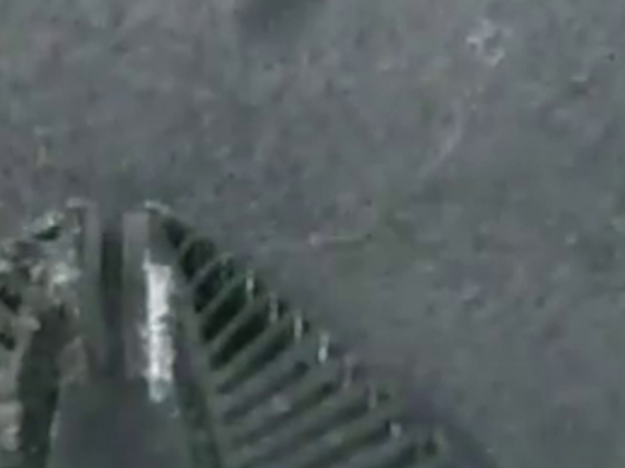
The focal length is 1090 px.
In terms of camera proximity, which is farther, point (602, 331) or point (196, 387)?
point (602, 331)

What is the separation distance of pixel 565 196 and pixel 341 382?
0.044 meters

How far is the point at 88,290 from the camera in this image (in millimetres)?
122

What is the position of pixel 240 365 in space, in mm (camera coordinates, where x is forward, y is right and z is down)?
(107, -7, 13)

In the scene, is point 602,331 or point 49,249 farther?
point 602,331

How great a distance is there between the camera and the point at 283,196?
0.133 m

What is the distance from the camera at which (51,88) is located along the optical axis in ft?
0.416

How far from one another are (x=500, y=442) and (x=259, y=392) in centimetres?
4.9

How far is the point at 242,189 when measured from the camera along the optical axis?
0.433ft

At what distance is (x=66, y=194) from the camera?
131 millimetres

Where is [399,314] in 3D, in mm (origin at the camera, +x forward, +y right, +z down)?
(138, 10, 10)

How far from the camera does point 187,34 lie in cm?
12.6

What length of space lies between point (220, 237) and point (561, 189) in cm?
4.1

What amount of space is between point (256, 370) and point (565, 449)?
5.4 cm

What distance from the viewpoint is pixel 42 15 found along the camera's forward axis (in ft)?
0.408

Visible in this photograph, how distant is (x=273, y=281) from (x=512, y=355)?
0.101 feet

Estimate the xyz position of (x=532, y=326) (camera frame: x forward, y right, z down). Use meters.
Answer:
(0.140, 0.026, 0.011)

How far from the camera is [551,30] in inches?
5.08

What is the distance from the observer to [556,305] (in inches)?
5.47
